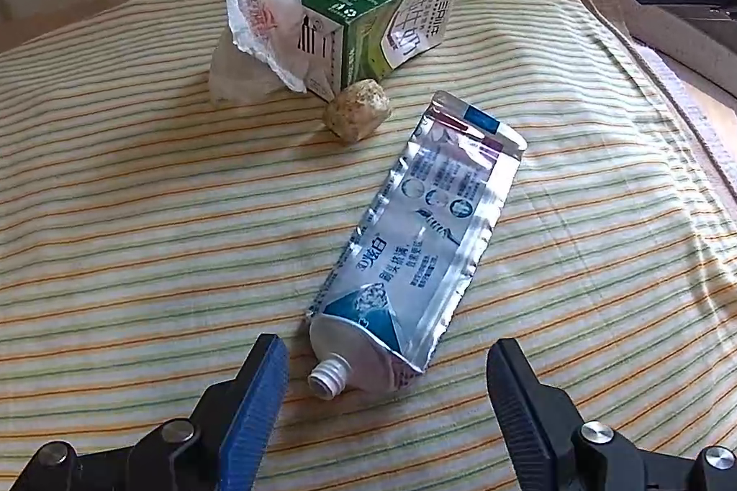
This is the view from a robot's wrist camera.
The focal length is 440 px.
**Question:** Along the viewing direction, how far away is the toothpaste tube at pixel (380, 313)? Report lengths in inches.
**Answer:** 6.7 in

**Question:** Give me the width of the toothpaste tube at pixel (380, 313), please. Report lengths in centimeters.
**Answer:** 5.6 cm

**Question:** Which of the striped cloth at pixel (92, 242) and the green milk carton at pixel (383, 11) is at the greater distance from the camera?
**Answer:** the green milk carton

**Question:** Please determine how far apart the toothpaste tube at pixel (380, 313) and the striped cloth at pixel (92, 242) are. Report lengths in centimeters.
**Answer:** 14.3 cm

